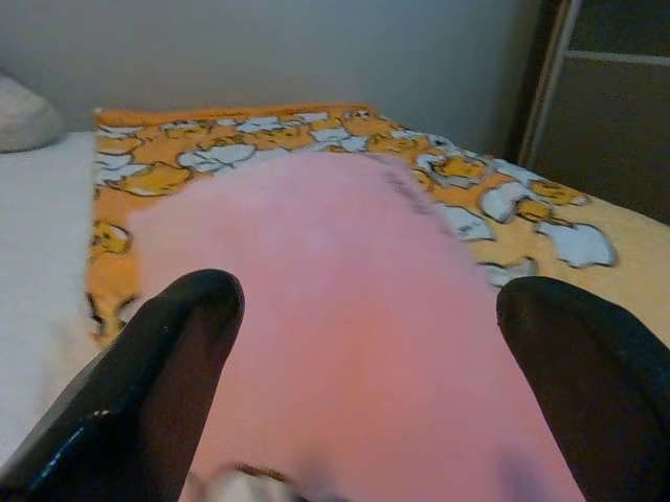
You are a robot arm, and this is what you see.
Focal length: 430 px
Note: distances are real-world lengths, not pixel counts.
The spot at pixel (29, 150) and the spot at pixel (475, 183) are 92.7 cm apart.
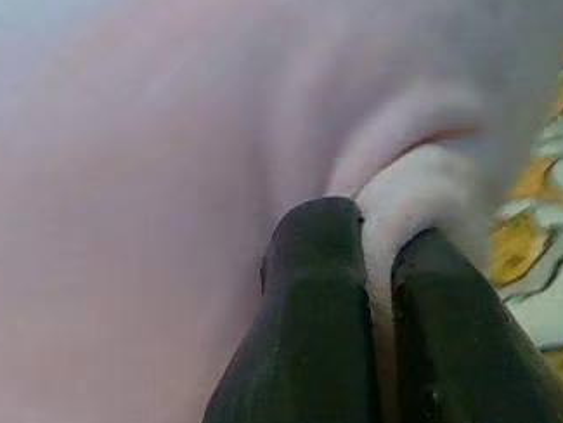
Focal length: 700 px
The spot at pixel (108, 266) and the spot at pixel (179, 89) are 3.4 cm apart.
